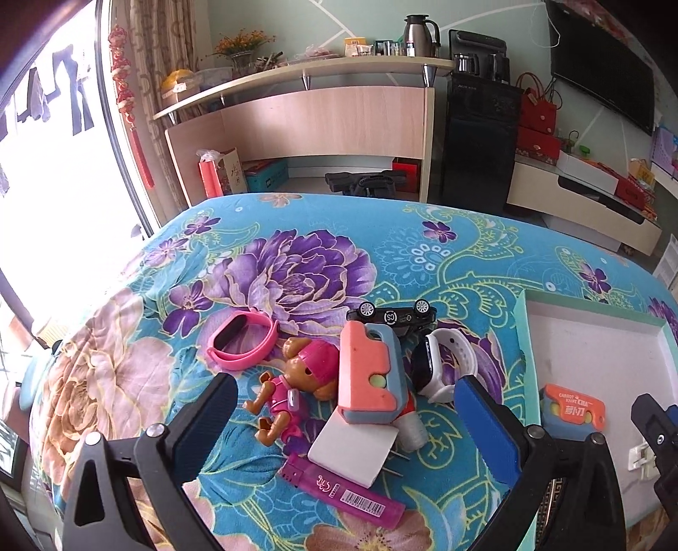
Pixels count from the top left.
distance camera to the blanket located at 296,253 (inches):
11.8
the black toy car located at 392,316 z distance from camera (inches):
7.7
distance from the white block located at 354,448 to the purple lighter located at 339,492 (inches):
1.2
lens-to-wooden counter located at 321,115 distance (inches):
44.0
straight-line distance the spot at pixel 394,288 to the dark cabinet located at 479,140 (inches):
42.1
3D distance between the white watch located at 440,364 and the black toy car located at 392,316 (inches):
2.1
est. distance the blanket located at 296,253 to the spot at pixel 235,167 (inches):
47.7
